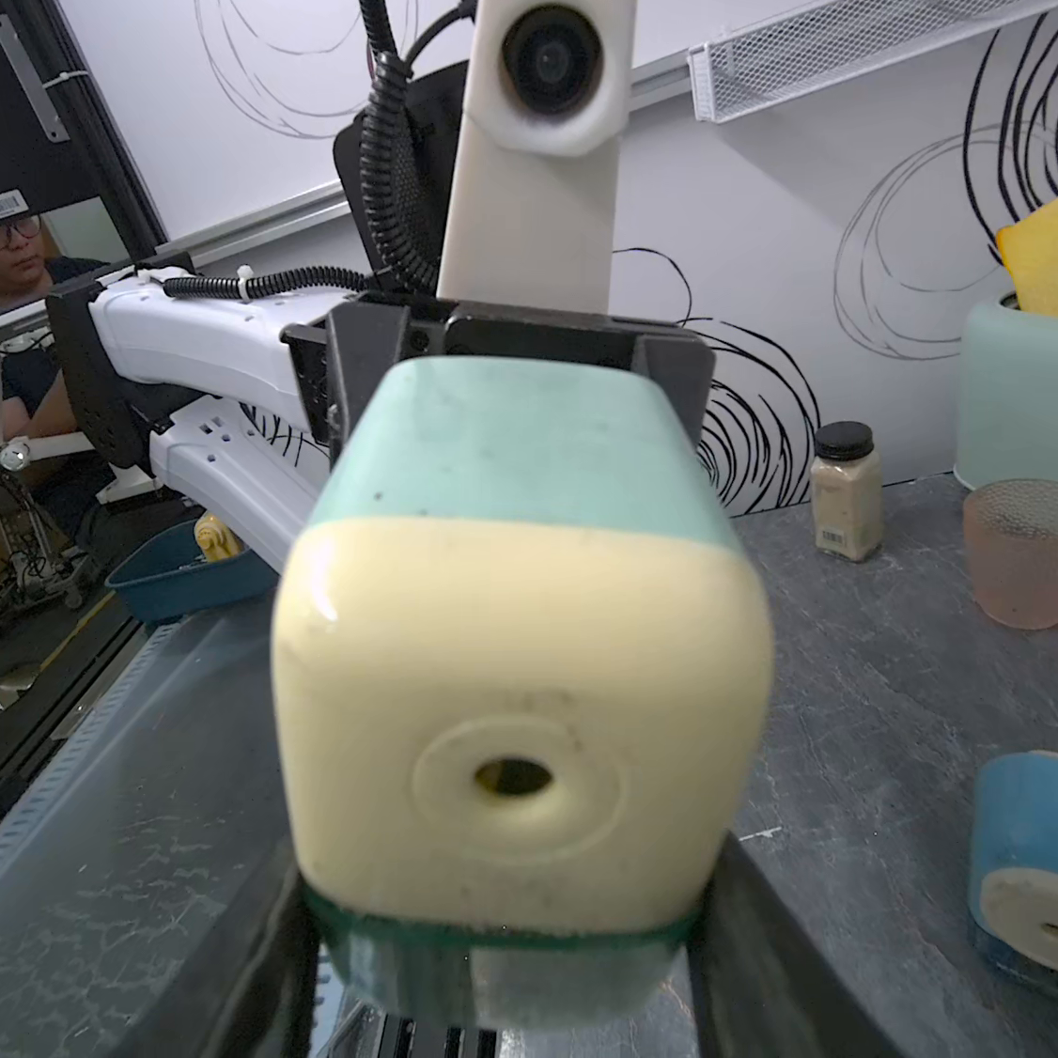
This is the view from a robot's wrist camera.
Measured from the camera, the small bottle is 51.3 centimetres away.
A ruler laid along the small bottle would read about 11.1 centimetres.
